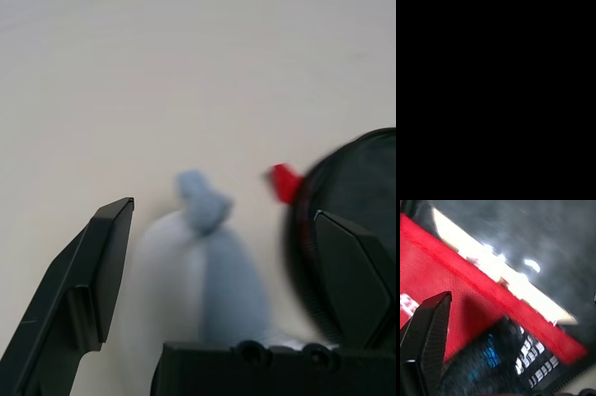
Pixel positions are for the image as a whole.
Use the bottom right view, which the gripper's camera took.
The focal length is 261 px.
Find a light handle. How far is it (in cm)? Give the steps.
Location: (477, 249)
Endpoints: (433, 218), (571, 323)
Apparent span = √((571 - 433)² + (323 - 218)²) = 173 px
Physical span ≈ 11.1 cm
Distance from the camera = focal length · physical span / apparent span = 261 · 11.1 / 173 = 16.7 cm
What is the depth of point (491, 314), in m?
0.16
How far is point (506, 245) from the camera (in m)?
0.16
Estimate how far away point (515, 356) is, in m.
0.15
